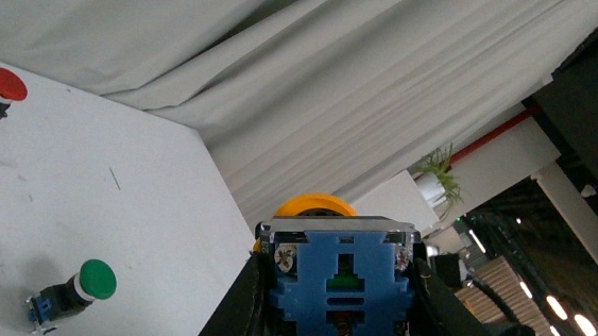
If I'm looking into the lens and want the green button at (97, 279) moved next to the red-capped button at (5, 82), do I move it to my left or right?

Right.

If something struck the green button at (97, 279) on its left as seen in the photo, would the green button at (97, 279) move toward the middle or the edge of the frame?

The middle.

